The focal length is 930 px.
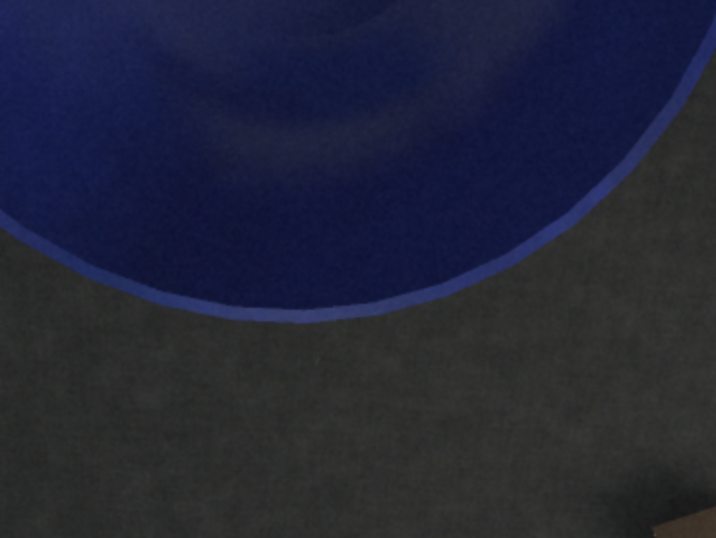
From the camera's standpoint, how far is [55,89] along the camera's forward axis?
21.2cm

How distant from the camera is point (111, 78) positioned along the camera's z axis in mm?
219

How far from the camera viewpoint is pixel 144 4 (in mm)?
224

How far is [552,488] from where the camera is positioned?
278 mm

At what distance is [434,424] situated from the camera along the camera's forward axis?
270mm

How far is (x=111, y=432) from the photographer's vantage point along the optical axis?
273mm
